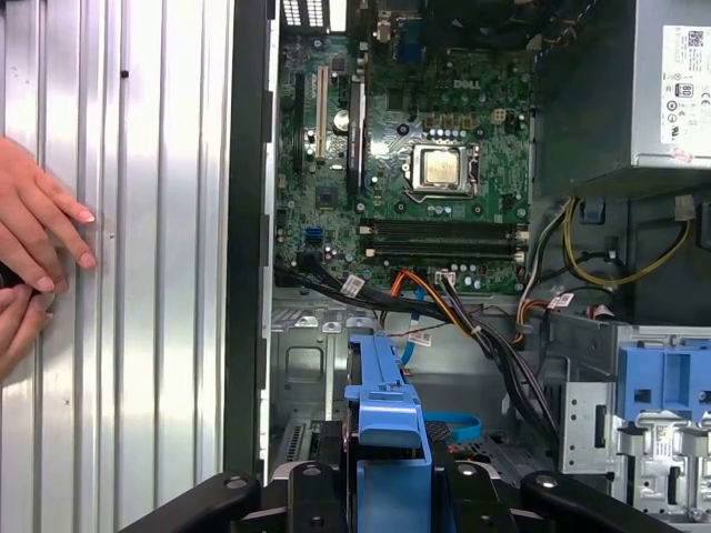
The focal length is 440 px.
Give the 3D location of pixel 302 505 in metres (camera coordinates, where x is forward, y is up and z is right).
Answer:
(0.094, -0.050, -0.011)

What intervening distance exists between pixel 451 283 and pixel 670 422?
0.612 feet

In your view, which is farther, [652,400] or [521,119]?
[521,119]

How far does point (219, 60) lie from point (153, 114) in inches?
3.38

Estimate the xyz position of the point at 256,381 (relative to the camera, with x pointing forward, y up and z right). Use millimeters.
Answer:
(270, -67, -60)

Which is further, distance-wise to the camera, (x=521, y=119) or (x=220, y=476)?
(x=521, y=119)

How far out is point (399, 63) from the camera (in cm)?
42.6

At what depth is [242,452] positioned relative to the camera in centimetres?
26.8

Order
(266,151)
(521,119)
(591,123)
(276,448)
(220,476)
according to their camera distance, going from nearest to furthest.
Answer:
(220,476) < (266,151) < (591,123) < (276,448) < (521,119)

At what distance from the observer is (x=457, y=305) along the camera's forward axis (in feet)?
1.244

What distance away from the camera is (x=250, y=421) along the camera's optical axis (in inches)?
10.53

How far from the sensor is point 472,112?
0.427 meters

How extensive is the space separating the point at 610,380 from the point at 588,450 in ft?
0.159

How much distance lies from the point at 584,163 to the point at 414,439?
305 mm

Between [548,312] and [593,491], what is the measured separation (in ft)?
0.923

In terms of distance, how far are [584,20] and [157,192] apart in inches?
16.19

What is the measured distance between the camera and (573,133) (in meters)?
0.364

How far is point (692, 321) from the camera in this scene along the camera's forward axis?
0.347 metres

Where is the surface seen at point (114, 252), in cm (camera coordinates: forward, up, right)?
(43.8, 2.0, -23.9)

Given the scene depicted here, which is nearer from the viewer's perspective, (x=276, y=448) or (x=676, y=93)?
(x=676, y=93)

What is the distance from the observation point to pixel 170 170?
1.443 ft

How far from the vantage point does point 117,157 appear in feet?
1.436

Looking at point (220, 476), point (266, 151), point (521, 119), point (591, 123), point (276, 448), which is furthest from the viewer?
point (521, 119)
